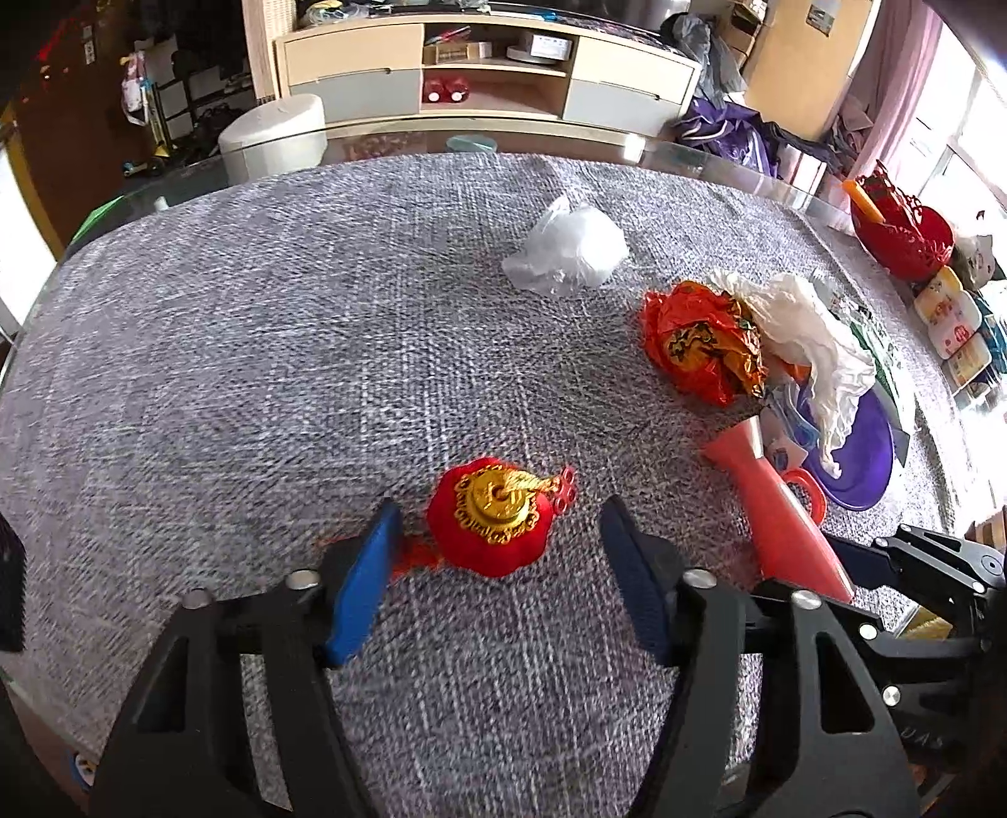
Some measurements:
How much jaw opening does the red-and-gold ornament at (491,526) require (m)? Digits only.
0.036
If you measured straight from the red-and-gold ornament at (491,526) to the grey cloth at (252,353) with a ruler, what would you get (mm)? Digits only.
135
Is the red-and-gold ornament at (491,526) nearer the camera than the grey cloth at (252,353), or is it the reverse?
red-and-gold ornament
